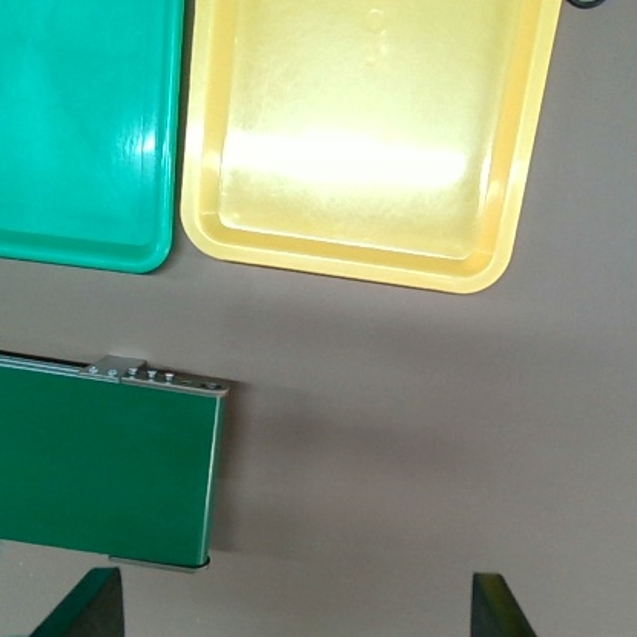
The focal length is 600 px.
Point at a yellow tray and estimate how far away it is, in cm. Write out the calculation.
Location: (363, 129)
Endpoints: (188, 121), (531, 148)
Size in pixels = sqrt((531 - 188)**2 + (148 - 121)**2) = 344 px
Physical size ~ 26.4 cm
Depth = focal length * physical size / size in pixels = 600 * 26.4 / 344 = 46.0 cm
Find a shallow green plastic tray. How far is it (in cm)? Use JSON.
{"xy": [16, 122], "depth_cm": 48.0}
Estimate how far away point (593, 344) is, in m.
0.515
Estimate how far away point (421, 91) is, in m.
0.470
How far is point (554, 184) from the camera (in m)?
0.485
